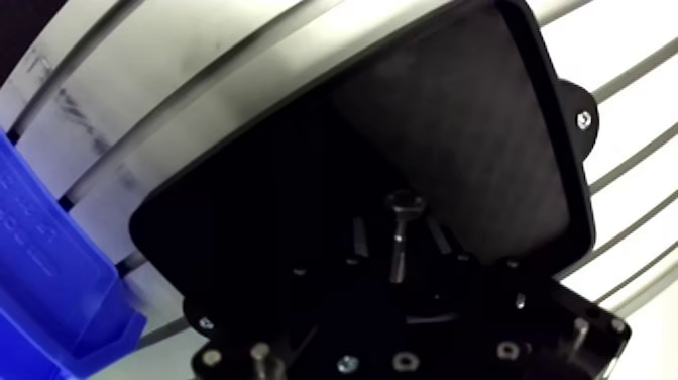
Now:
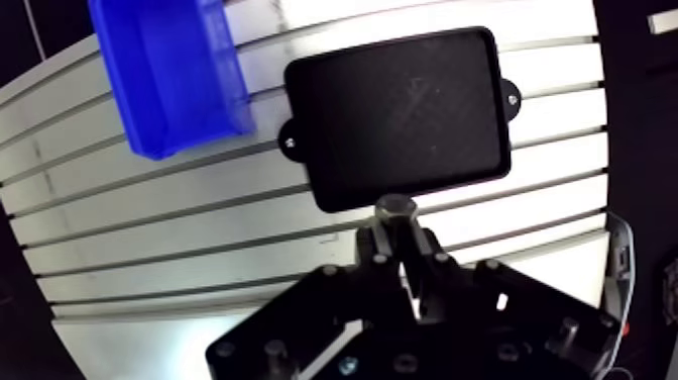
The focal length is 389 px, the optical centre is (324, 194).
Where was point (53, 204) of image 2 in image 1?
out of view
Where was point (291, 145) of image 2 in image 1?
[208, 326]
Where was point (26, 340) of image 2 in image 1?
out of view
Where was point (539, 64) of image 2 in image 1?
[611, 25]
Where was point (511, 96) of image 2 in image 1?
[580, 114]
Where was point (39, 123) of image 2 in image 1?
out of view
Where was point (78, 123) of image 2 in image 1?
out of view
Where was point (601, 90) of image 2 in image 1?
out of view
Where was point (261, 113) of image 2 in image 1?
[146, 284]
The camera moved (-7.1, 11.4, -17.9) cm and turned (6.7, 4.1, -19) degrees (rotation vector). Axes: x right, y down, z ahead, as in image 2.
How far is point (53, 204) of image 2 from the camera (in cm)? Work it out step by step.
Same point in image 1: out of view, so can't triangulate
Depth by eye ≈ 42.0 cm
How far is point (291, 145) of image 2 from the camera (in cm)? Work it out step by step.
Same point in image 1: (208, 326)
Lens distortion: too large to triangulate
Depth by eye ≈ 36.7 cm
